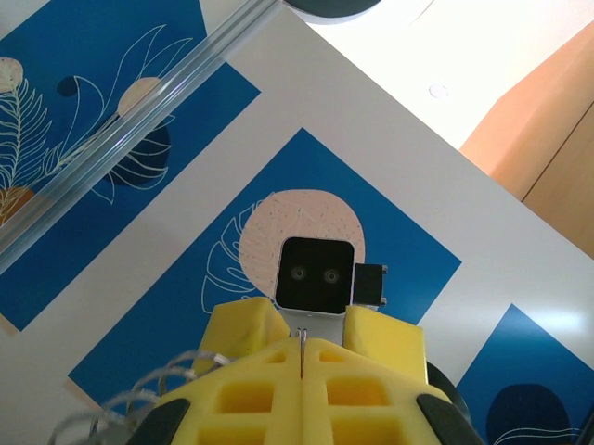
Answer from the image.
Prompt: For this image, is the camera closer to the surface at (468, 260) or not, when compared with the surface at (556, 57)? Answer yes or no.
Response: yes

Prompt: Determine whether the surface at (47, 428) is positioned at a distance of less than 30 centimetres from the camera. Answer yes or no.
Response: no

Prompt: Which one is closer up, the surface at (316, 261) or the surface at (362, 124)?
Response: surface at (316, 261)

Prompt: More than 22 centimetres between the camera and the surface at (3, 98)? Answer yes or no.
Response: yes

Prompt: Could you work out the distance between the surface at (47, 428) and the surface at (316, 261)? Report lengths in cm.
Response: 65.6

Prompt: How far back from the lens is the surface at (559, 41)? Report lengths in cm.
Response: 186.1

Prompt: Judging from the image, how far is the surface at (468, 260) from the surface at (3, 98)? Report lengths in cm.
Response: 79.1

